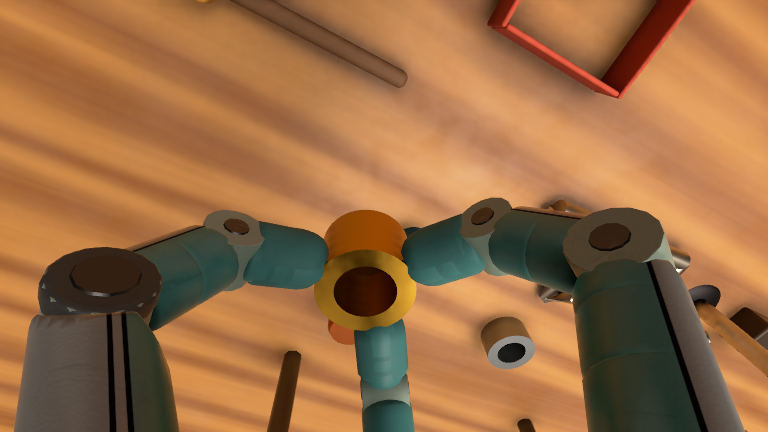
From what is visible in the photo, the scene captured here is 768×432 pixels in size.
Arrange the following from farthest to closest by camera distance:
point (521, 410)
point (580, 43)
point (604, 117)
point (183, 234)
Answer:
point (521, 410)
point (604, 117)
point (580, 43)
point (183, 234)

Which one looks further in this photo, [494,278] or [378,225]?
[494,278]

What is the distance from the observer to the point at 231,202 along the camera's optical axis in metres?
0.253

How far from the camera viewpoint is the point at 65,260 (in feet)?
0.216

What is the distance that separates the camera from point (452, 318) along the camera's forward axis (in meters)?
0.316

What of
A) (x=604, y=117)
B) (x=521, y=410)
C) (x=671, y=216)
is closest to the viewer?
(x=604, y=117)

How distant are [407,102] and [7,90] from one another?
0.233 metres

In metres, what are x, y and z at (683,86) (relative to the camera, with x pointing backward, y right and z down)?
(-0.233, 0.190, -0.082)

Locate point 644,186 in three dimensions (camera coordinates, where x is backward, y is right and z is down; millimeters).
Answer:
(-265, 189, -21)

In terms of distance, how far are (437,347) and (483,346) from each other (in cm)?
4.3

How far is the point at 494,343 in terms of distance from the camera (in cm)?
30.3

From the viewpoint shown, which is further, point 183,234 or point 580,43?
point 580,43

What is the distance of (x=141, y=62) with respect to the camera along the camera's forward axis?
209 mm

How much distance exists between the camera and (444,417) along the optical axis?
38.1 cm

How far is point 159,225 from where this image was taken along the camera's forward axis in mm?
258

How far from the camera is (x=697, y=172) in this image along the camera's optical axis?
262mm

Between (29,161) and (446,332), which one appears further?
(446,332)

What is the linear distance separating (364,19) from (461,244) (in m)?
0.161

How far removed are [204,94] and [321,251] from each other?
0.540ft

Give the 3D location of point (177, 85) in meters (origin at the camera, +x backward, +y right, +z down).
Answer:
(-0.216, -0.122, -0.077)

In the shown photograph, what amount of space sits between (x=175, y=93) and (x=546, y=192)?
9.90 inches

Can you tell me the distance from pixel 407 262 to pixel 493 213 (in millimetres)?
29

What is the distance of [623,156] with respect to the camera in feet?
0.831
